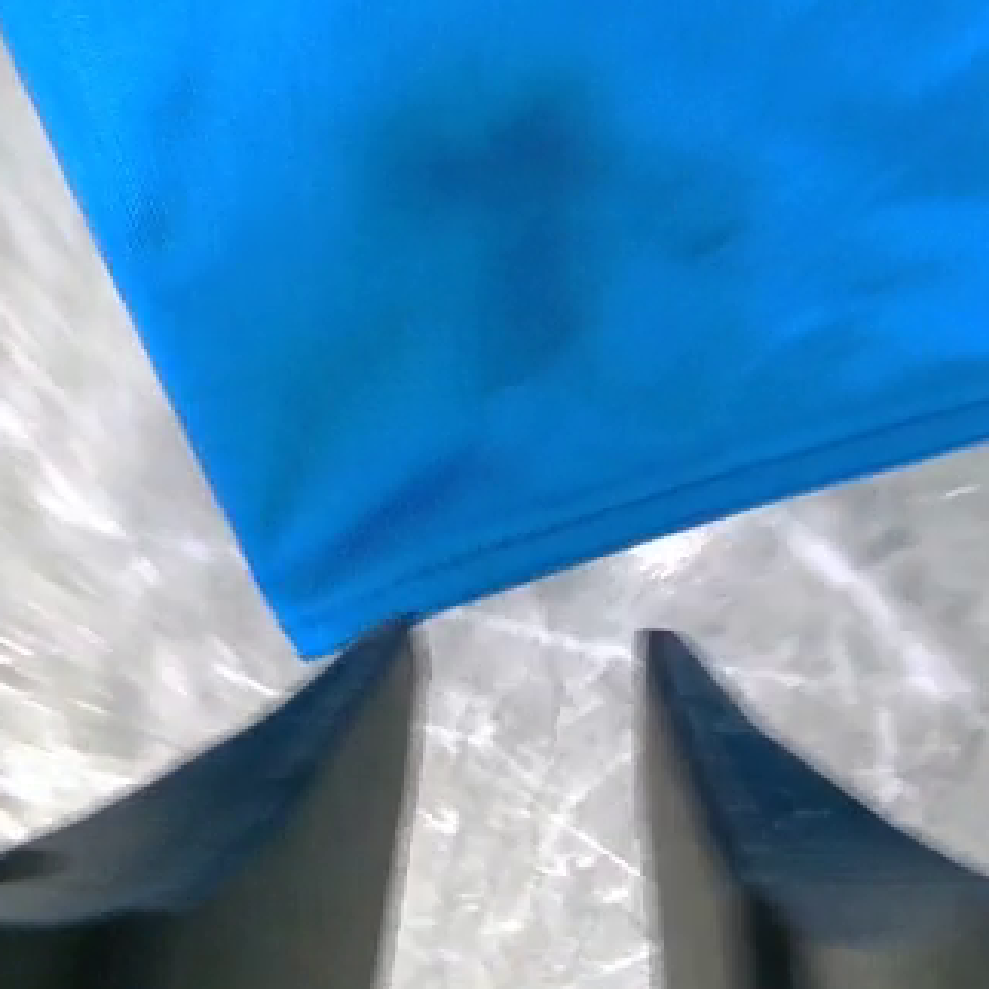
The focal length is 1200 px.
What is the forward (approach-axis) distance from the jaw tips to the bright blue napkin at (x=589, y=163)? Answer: about 2.3 in
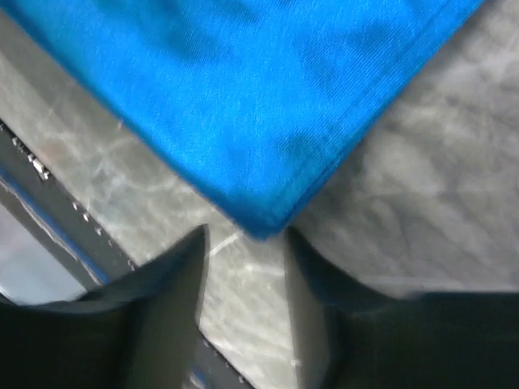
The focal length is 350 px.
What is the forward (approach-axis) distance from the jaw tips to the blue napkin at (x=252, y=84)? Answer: about 0.7 in
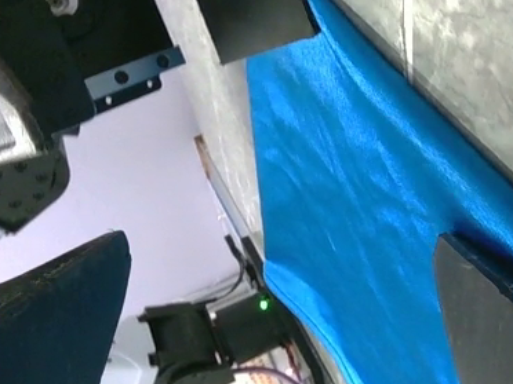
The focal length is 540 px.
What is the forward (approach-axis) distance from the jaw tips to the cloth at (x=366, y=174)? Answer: about 1.4 in
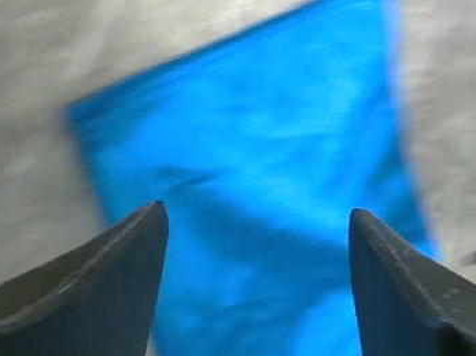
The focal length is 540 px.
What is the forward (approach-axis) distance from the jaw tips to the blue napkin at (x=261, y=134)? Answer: about 4.5 in
